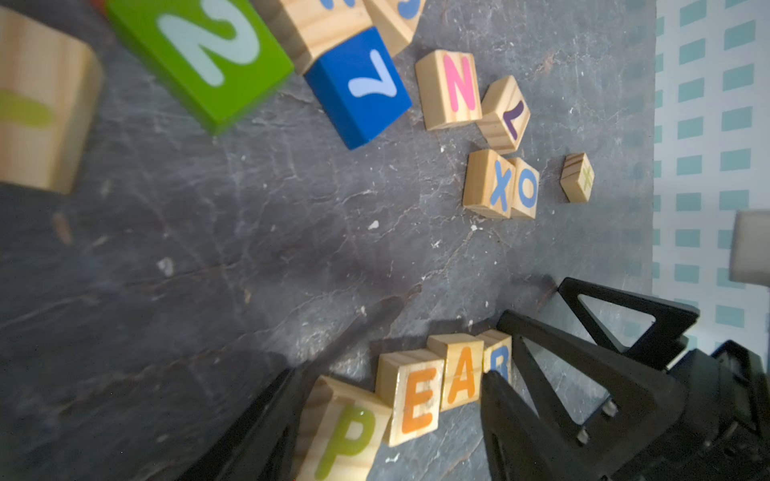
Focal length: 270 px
Where is the blue-R wooden cube vertically relative to where my hand is pointing, in the wrist camera image?
A) up: 9.0 centimetres
B) down: 9.0 centimetres

A)

Up-down offset from the TCP line to the block at (x=447, y=82), per the wrist camera?
A) down: 9.0 centimetres
B) up: 9.0 centimetres

B)

How far does the TCP still need to travel forward to reach the level of the block at (x=447, y=82)?
A) 4.4 centimetres
B) 2.5 centimetres
C) 1.4 centimetres
D) 7.8 centimetres

D)

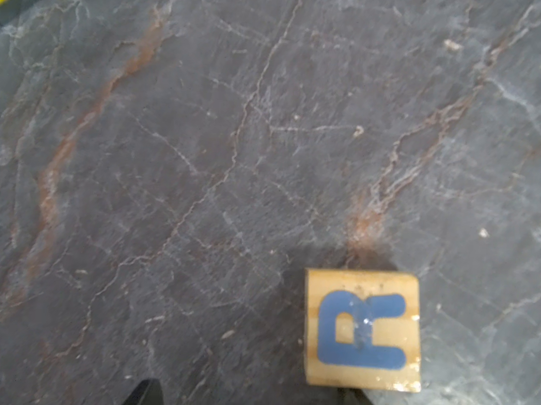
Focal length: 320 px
Where is the block at (x=362, y=328) vertically relative to where my hand is pointing, in the wrist camera image?
A) down: 2.7 centimetres
B) up: 2.7 centimetres

B)

